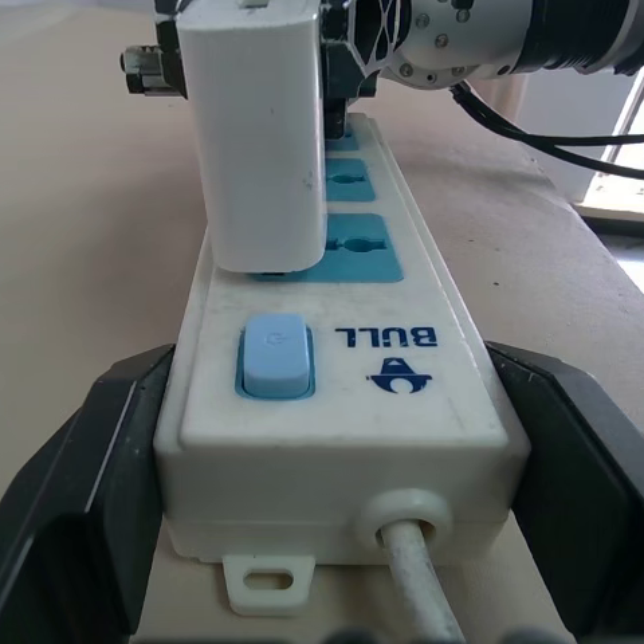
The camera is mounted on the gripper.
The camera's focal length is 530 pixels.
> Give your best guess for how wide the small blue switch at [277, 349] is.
1.1 centimetres
